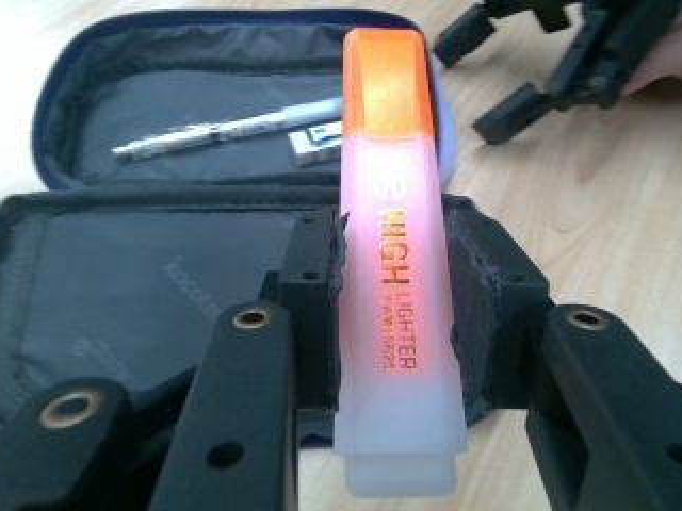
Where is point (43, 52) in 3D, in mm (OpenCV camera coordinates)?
(-201, -138, 323)

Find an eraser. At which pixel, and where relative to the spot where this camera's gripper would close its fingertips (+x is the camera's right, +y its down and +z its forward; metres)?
(325,139), offset (-0.024, -0.066, 0.145)

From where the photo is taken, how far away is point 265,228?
0.21 meters

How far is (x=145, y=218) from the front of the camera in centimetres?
20.5

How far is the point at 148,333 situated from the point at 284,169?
115mm

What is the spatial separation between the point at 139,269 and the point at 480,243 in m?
0.15

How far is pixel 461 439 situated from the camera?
0.09 m

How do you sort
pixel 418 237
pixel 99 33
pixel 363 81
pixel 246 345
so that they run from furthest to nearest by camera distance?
1. pixel 99 33
2. pixel 363 81
3. pixel 418 237
4. pixel 246 345

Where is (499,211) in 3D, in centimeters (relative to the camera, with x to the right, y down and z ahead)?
(8.8, -2.4, 25.2)

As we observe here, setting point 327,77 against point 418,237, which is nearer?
point 418,237

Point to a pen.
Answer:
[222,133]

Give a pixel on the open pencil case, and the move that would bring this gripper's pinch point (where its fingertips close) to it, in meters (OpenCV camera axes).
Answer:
(128,288), offset (-0.101, 0.011, 0.081)

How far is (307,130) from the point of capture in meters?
0.26

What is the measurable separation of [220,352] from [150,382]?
5.13 inches

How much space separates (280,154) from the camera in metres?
0.26

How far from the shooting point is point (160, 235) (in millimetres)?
202

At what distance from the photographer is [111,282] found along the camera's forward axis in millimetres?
192

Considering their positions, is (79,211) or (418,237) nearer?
(418,237)

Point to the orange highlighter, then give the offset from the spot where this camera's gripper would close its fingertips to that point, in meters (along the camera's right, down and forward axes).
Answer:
(397, 288), offset (-0.003, 0.005, -0.008)

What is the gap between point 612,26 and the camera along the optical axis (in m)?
0.23

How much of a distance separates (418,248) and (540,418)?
0.154ft
